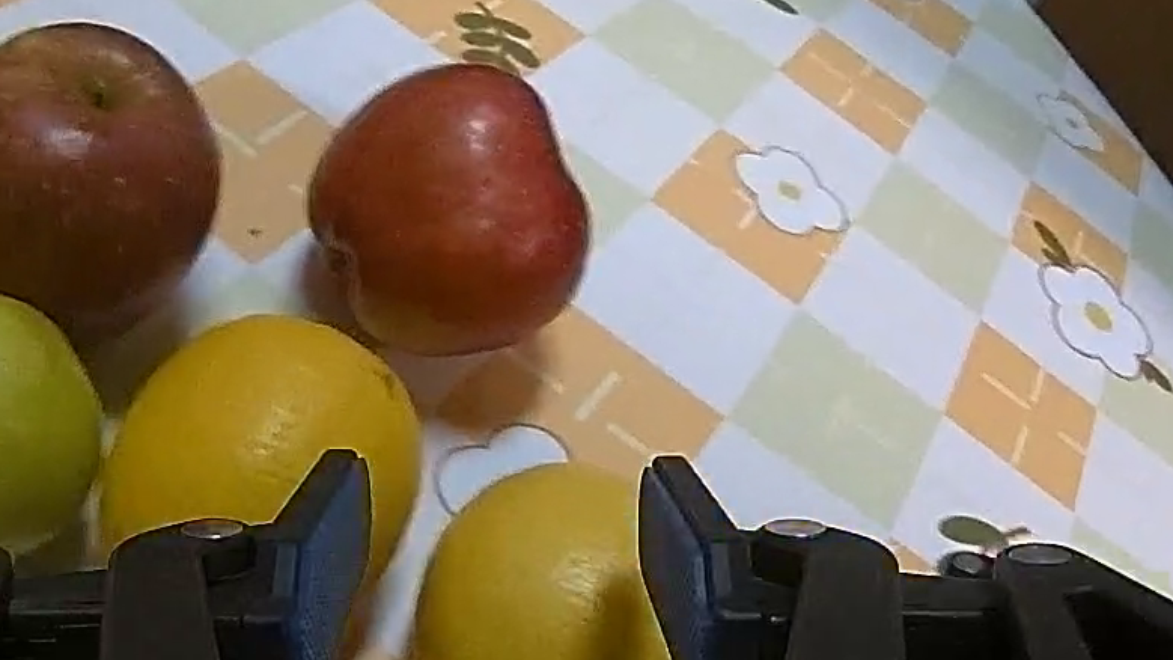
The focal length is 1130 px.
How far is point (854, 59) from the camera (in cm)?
44.7
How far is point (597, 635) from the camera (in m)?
0.17
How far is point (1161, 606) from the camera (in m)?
0.08
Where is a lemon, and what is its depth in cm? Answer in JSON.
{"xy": [249, 403], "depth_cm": 18.1}
